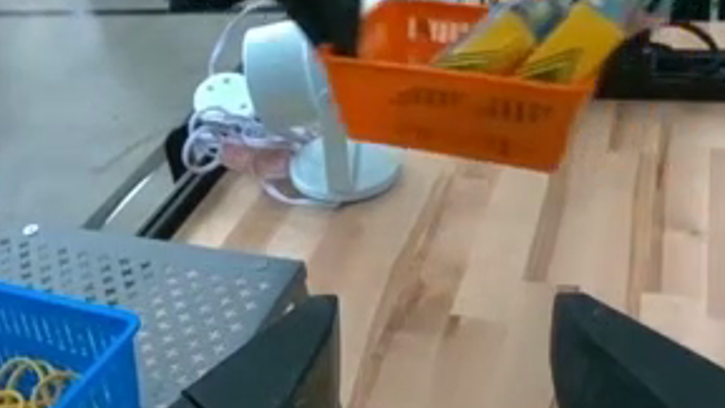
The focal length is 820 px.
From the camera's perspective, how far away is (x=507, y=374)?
21.55 inches

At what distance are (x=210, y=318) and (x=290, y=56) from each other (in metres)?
0.299

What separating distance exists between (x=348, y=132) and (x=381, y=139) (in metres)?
0.020

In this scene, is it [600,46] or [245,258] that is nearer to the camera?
[600,46]

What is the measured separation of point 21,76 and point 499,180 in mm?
3077

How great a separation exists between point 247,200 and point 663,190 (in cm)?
37.1

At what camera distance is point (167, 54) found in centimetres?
331.1

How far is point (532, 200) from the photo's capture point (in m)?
0.697

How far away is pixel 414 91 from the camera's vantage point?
0.430 meters

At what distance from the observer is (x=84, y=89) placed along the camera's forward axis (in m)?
3.164

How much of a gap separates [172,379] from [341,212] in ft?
1.133

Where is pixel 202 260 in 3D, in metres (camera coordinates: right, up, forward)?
(-0.092, -0.032, 0.473)

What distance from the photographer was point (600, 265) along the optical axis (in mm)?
618

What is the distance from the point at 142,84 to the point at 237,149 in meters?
2.508

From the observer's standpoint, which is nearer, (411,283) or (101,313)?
(101,313)

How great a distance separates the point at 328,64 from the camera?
446 mm

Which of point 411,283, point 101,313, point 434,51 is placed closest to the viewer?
point 101,313

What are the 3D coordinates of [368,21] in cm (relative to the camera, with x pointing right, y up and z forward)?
(0.4, 11.5, 51.0)

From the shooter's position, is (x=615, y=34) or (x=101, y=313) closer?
(x=101, y=313)

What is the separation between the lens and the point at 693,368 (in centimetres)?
8.1

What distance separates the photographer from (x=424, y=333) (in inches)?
23.29

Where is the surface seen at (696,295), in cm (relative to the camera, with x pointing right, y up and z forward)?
(23.6, -6.5, 57.4)

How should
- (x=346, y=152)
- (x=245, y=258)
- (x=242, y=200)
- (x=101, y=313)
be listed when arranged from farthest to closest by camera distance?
(x=242, y=200)
(x=346, y=152)
(x=245, y=258)
(x=101, y=313)
